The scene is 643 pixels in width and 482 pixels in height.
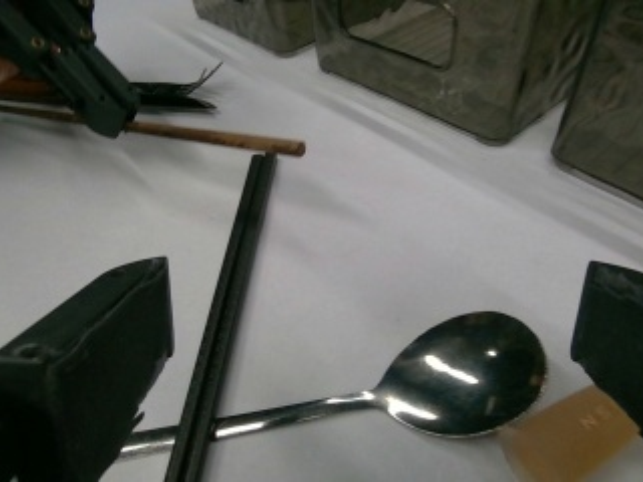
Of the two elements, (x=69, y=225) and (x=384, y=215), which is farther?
(x=69, y=225)

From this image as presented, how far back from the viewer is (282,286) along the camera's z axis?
0.587ft

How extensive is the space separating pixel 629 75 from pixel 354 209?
0.119 meters

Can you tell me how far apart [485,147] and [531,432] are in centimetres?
14.8

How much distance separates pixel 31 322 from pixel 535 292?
0.203 m

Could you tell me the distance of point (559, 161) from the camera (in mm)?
207

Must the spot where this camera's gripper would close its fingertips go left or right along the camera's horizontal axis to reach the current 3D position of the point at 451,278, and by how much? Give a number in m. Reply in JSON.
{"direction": "right", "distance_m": 0.040}

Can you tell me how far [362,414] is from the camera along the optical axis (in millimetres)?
139

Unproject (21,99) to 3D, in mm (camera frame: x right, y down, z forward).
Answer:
(-223, -105, 325)

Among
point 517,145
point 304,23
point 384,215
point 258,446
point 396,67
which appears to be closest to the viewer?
point 258,446

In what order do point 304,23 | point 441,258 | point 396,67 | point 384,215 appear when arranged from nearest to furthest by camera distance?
1. point 441,258
2. point 384,215
3. point 396,67
4. point 304,23

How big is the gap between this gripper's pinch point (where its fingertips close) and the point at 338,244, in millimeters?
79

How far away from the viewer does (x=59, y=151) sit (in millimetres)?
275

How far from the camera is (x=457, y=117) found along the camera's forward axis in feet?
0.750

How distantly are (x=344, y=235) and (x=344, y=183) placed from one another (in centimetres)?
3.6

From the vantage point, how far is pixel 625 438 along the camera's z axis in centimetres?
11.3

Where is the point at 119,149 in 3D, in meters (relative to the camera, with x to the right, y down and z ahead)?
(-0.123, -0.056, 0.268)

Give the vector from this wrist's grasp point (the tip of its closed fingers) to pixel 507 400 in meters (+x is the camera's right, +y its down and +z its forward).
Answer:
(0.042, 0.039, 0.010)

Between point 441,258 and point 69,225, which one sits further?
point 69,225

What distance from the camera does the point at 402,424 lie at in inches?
5.31

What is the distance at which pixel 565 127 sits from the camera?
19.3cm

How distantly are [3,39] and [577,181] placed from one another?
27.5 cm

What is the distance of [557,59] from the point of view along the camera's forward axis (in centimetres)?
20.9

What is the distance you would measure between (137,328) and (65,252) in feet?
0.552

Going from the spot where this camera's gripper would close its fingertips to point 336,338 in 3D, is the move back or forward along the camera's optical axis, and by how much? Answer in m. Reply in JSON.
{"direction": "forward", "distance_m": 0.047}

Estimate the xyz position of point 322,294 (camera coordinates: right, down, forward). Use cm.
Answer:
(0.0, 2.1, 17.4)

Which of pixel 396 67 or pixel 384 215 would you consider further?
pixel 396 67
